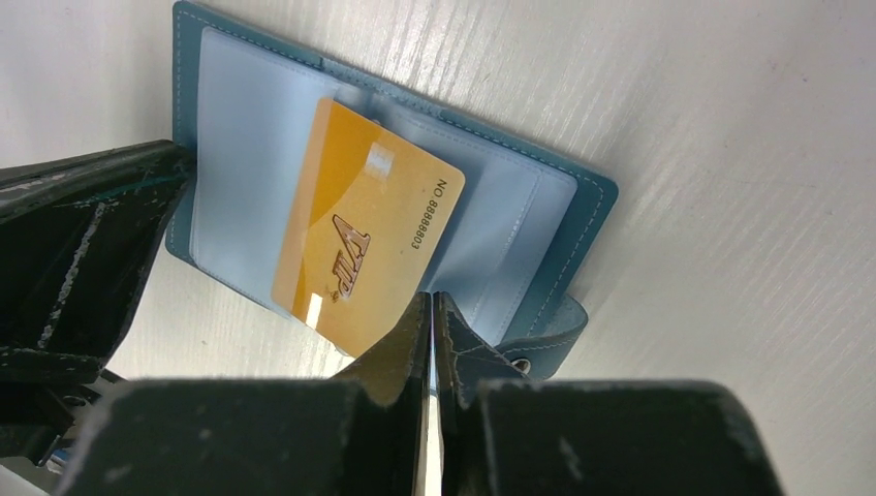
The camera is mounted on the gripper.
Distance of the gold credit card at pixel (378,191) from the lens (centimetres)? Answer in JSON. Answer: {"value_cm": 14.5}
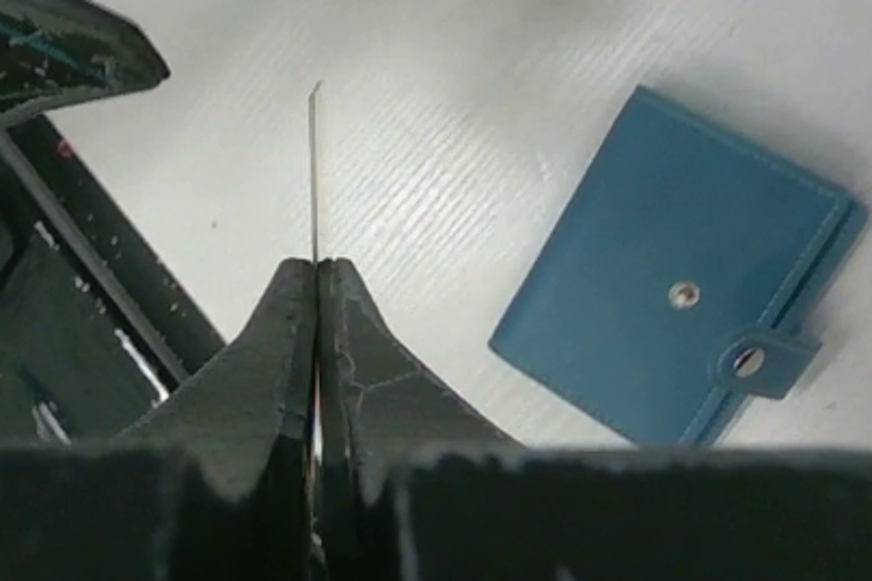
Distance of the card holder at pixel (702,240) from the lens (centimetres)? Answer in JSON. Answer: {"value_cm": 29.5}
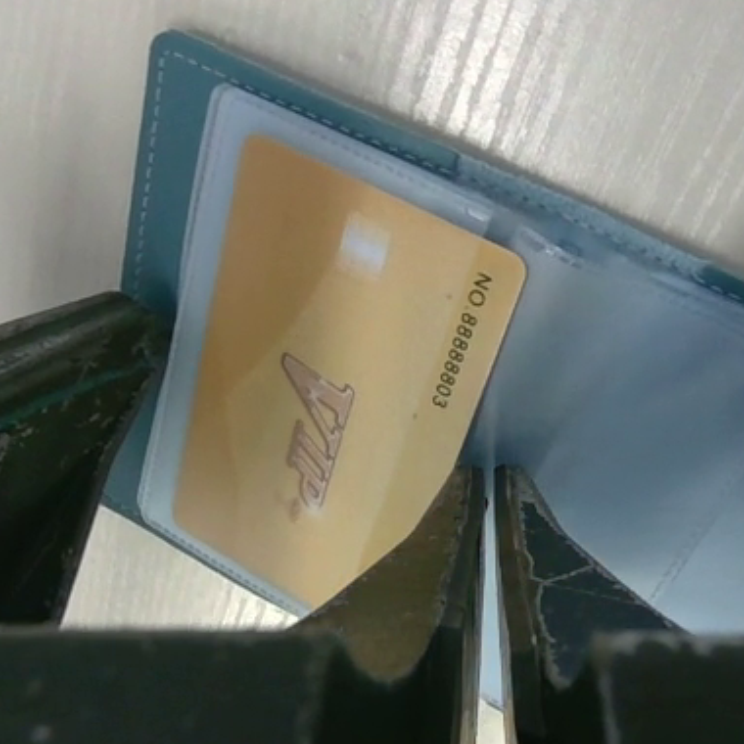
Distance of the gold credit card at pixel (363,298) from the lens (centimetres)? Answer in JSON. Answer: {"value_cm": 14.5}
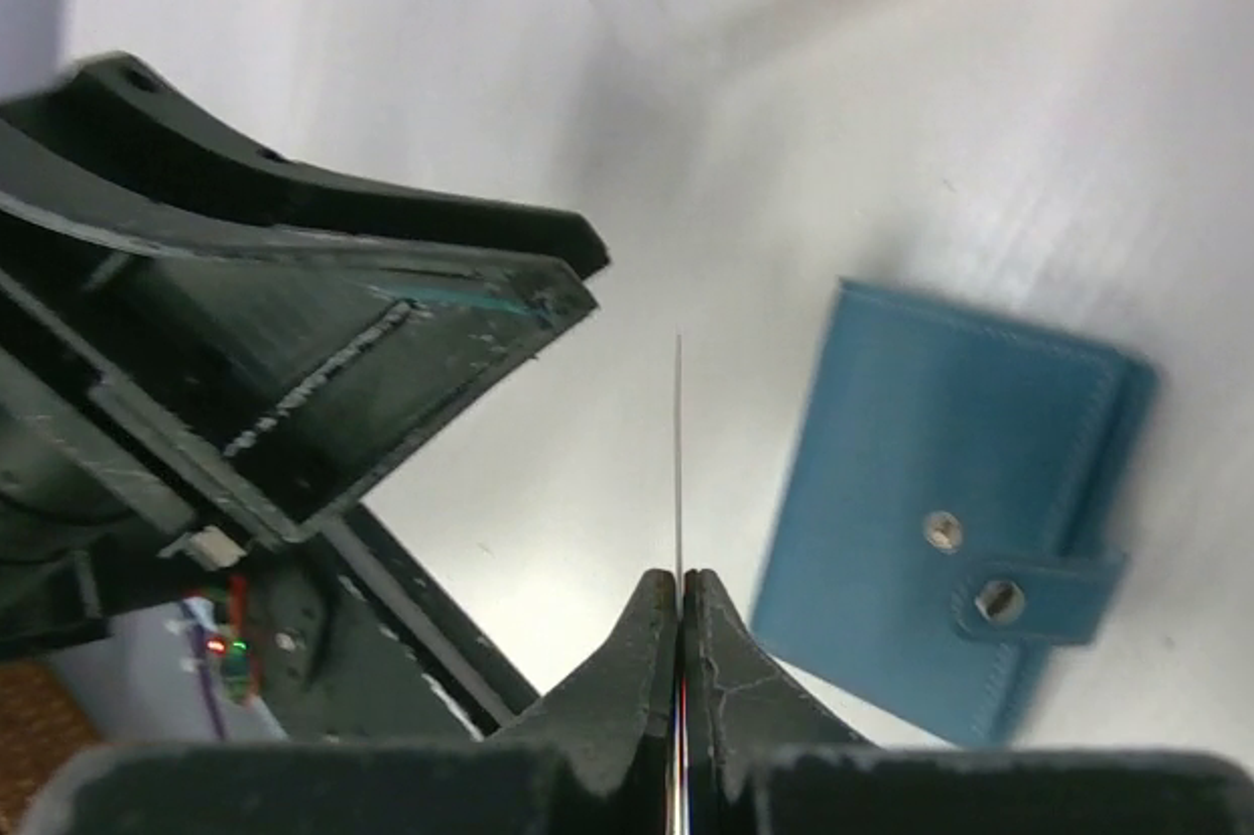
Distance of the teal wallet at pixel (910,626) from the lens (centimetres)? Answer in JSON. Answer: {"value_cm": 22.5}
